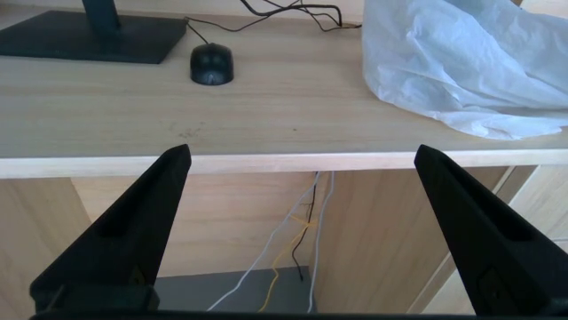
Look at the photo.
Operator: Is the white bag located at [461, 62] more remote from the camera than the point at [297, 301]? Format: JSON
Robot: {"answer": false}
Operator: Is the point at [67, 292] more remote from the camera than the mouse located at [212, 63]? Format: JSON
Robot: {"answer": false}
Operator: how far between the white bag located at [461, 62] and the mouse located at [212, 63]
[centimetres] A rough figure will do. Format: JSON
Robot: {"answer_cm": 25}
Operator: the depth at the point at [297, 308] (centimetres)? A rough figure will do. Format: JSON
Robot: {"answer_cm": 105}
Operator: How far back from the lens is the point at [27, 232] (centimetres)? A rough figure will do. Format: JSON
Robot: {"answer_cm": 63}
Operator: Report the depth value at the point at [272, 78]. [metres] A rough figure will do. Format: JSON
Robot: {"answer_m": 0.35}
